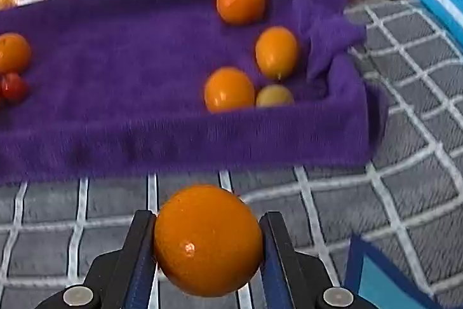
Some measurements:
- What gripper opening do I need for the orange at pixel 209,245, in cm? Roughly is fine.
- 3 cm
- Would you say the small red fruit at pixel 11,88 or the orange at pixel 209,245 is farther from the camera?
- The small red fruit
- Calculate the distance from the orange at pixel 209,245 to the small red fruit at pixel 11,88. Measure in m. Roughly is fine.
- 0.25 m
